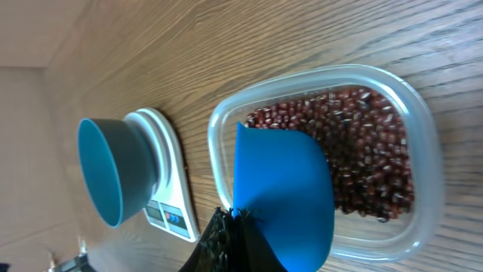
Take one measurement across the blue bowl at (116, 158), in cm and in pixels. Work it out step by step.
Physical span ≈ 13.8 cm
Opposite edges: (107, 119), (131, 216)
Span in the image = √((131 − 107)² + (216 − 119)²) = 100 px
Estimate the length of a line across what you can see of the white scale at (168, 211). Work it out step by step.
Physical span ≈ 22.0 cm
Opposite edges: (146, 108), (174, 235)
Span in the image = √((174 − 146)² + (235 − 108)²) = 130 px
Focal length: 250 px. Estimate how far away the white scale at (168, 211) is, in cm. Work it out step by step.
Distance from the camera = focal length × physical span / span in the image = 250 × 22.0 / 130 = 42.3 cm
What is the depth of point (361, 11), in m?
0.184
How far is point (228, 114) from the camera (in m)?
0.208
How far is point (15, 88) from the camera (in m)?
0.900
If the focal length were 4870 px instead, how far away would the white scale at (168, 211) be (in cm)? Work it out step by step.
Distance from the camera = focal length × physical span / span in the image = 4870 × 22.0 / 130 = 824.2 cm
